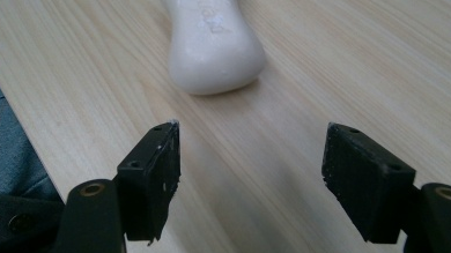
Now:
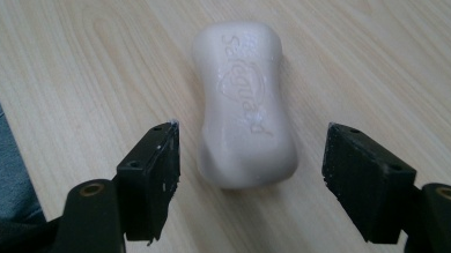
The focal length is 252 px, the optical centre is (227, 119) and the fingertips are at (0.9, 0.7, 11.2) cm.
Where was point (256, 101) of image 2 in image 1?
[213, 8]
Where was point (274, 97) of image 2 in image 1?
[231, 4]
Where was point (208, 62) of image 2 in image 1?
out of view
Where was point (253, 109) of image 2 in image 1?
[212, 14]
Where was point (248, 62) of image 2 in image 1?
out of view
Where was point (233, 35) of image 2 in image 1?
out of view
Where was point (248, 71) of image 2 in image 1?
out of view
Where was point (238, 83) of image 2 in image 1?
out of view
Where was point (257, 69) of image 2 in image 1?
out of view
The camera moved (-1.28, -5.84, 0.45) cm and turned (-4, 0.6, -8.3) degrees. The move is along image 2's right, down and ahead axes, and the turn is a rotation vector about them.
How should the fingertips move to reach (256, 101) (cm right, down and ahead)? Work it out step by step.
Match in image 1: (213, 8)
Lens distortion: small
With the camera's turn undone = (213, 8) rotated by (4, -0.6, 8.3) degrees = (228, -15)
Shift in y = -15 − 101 = -116 px
Pixels from centre = -15 − 119 = -134 px
Depth = (focal length × move down − pixels from centre × move ahead) ÷ shift = (252 × (-5.84) − (-134) × 0.45) ÷ (-116) = (-1471.68 − (-60.3)) ÷ (-116) = -1411.38 ÷ (-116) = 12.2 cm
Right of the camera = (x − centre x) × depth ÷ focal length = (256 − 227) × 12.2 ÷ 252 = 1.4 cm
Down from the camera = (y − centre y) × depth ÷ focal length = (101 − 119) × 12.2 ÷ 252 = -0.9 cm
From the fingertips = (right, down, depth) − fingertips = (1.4, -0.9, 12.2) − (0.9, 0.7, 11.2) = (0.5, -1.6, 1.0) cm
Between the fingers? maybe
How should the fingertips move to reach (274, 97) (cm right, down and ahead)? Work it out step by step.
Match in image 1: (231, 4)
Lens distortion: small
With the camera's turn undone = (231, 4) rotated by (4, -0.6, 8.3) degrees = (247, -16)
Shift in y = -16 − 97 = -113 px
Pixels from centre = -16 − 119 = -135 px
Depth = (focal length × move down − pixels from centre × move ahead) ÷ shift = (252 × (-5.84) − (-135) × 0.45) ÷ (-113) = (-1471.68 − (-60.75)) ÷ (-113) = -1410.93 ÷ (-113) = 12.5 cm
Right of the camera = (x − centre x) × depth ÷ focal length = (274 − 227) × 12.5 ÷ 252 = 2.3 cm
Down from the camera = (y − centre y) × depth ÷ focal length = (97 − 119) × 12.5 ÷ 252 = -1.1 cm
From the fingertips = (right, down, depth) − fingertips = (2.3, -1.1, 12.5) − (0.9, 0.7, 11.2) = (1.4, -1.8, 1.3) cm
Between the fingers? no
